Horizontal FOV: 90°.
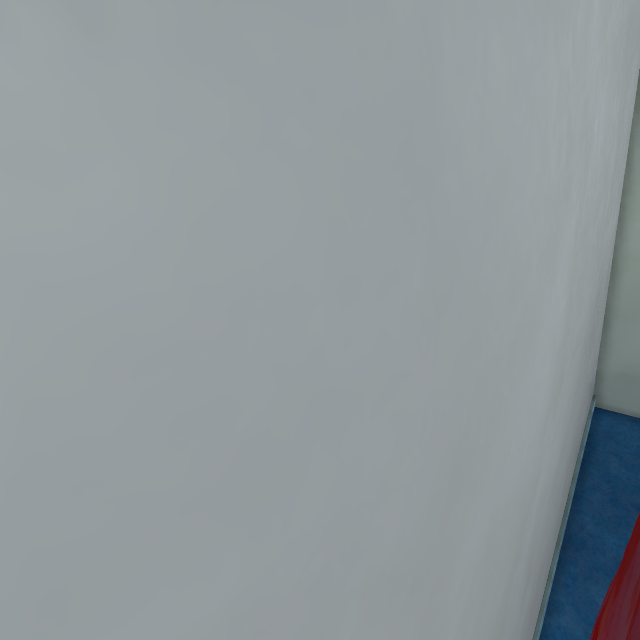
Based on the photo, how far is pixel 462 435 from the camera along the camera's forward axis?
8.95 inches

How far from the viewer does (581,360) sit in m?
0.809

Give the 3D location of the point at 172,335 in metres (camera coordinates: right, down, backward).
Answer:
(-0.033, 0.004, -0.072)

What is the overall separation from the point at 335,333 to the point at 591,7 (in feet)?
1.516

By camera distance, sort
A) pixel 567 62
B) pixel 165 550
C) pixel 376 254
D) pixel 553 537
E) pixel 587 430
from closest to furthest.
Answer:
pixel 165 550 → pixel 376 254 → pixel 567 62 → pixel 553 537 → pixel 587 430

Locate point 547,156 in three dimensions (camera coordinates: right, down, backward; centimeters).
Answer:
(20.1, -14.4, -28.2)

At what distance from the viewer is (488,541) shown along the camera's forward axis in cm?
34.0

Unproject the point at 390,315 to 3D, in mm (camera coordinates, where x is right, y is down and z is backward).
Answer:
(30, -2, -136)

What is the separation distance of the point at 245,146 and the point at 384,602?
8.87 inches

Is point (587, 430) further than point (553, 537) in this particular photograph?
Yes

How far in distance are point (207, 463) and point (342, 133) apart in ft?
0.342

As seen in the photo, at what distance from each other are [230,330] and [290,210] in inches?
1.48

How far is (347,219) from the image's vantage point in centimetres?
10.8

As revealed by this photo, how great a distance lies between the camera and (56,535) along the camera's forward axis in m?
0.062

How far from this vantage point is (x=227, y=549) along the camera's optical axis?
0.092 m

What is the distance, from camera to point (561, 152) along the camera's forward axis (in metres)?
0.318

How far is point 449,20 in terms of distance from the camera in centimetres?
13.5

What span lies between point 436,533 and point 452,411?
0.289 feet

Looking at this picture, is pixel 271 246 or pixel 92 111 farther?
pixel 271 246

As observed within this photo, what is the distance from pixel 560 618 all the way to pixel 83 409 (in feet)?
5.443

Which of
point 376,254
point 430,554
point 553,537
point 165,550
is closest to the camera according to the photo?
point 165,550

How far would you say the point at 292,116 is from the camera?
8.6 cm

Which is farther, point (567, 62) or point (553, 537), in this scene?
point (553, 537)
